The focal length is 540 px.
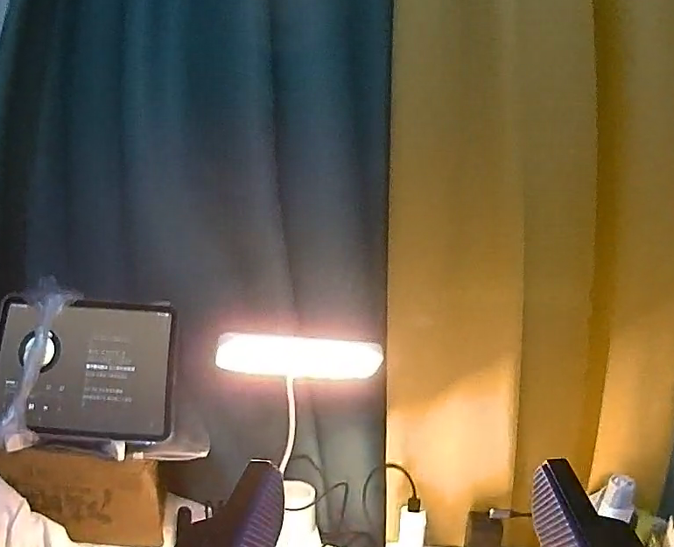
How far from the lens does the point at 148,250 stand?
662 mm

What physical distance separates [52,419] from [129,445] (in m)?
0.10

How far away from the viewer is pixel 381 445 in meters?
0.62

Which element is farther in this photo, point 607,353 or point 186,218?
point 186,218

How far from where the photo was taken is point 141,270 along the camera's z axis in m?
0.68

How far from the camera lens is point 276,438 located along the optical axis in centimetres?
64.0

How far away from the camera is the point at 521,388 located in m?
0.53

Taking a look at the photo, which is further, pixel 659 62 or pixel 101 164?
pixel 101 164

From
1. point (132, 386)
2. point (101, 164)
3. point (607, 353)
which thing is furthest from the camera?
point (101, 164)

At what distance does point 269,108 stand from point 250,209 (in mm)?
109

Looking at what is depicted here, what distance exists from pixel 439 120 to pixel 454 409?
0.30 meters

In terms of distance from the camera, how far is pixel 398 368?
1.920ft

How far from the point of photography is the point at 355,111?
22.11 inches

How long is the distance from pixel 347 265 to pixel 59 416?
0.38 m

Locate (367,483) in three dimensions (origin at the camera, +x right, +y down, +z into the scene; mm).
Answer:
(33, 257, 629)

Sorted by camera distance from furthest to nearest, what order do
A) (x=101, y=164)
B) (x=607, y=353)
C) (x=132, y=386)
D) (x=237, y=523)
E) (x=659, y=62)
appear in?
(x=101, y=164) → (x=132, y=386) → (x=607, y=353) → (x=659, y=62) → (x=237, y=523)

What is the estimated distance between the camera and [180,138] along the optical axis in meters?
0.62

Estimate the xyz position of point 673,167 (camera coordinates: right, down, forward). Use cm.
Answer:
(30.9, -10.7, 42.8)

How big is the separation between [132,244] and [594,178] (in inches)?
22.13

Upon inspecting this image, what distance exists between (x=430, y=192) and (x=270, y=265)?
0.18 metres

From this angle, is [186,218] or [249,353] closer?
[249,353]

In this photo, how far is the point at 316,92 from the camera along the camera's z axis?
0.54 m

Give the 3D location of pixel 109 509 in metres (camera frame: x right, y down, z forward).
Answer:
(-0.280, 0.271, 0.561)
